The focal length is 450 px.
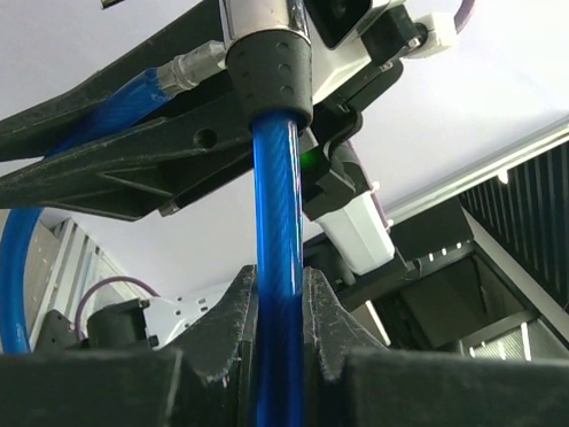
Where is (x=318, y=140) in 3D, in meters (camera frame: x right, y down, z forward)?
(0.023, -0.049, 0.307)

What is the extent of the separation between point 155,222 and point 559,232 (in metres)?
2.854

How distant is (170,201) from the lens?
224 millimetres

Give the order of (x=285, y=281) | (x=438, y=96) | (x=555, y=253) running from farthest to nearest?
(x=555, y=253) > (x=438, y=96) > (x=285, y=281)

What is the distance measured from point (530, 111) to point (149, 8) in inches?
26.88

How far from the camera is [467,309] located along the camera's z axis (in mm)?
3745

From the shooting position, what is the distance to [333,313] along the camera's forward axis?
10.0 centimetres

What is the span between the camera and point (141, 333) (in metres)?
0.494

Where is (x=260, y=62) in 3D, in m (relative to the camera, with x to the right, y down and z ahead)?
(-0.006, -0.042, 0.125)

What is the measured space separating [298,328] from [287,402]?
0.018m

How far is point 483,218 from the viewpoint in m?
3.881

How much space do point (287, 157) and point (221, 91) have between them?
0.284ft

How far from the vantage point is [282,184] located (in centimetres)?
11.9

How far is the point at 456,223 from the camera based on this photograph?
3.266ft

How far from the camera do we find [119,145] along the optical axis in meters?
0.164

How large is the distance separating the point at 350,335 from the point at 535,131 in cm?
92.1

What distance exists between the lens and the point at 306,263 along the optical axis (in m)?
0.563

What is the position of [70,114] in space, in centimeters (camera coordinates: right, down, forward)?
(-7.7, -3.5, 16.1)

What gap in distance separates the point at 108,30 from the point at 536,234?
326.8cm

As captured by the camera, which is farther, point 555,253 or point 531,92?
point 555,253

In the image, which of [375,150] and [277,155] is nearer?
[277,155]

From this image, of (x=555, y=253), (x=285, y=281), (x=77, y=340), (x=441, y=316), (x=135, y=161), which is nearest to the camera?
(x=285, y=281)

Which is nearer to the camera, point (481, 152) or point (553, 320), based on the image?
point (481, 152)
